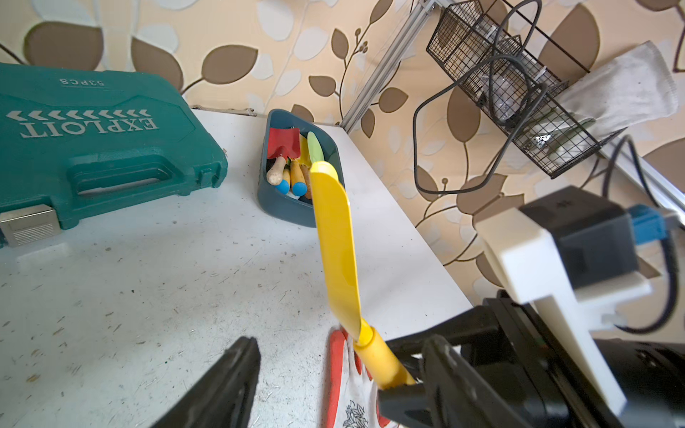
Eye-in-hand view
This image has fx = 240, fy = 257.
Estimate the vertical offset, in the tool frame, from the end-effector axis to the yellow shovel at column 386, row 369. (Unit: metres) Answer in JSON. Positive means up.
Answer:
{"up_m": -0.057}
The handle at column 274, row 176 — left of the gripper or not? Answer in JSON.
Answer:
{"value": true}
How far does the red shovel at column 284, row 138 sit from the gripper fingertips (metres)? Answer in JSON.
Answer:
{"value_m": 0.437}
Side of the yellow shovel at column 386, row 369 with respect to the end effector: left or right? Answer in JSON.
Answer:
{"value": "right"}
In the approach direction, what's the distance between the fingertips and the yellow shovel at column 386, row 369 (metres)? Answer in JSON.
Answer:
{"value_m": 0.027}
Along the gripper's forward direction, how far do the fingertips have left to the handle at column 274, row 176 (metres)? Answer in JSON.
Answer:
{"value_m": 0.295}
